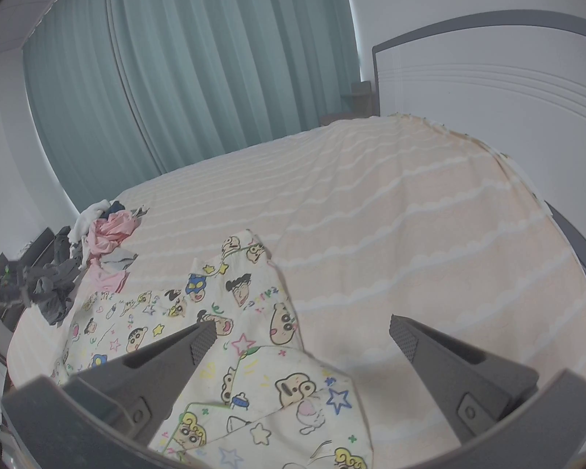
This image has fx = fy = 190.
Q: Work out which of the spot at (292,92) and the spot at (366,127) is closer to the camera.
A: spot at (366,127)
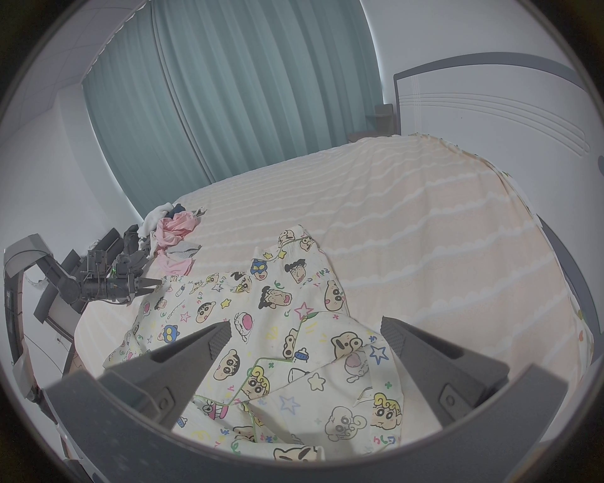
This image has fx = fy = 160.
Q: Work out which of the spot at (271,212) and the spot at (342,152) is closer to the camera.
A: spot at (271,212)
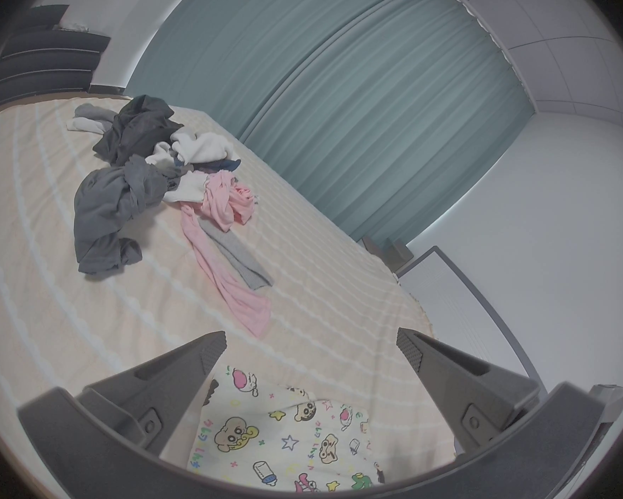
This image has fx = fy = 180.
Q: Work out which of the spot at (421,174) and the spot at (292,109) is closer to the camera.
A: spot at (292,109)
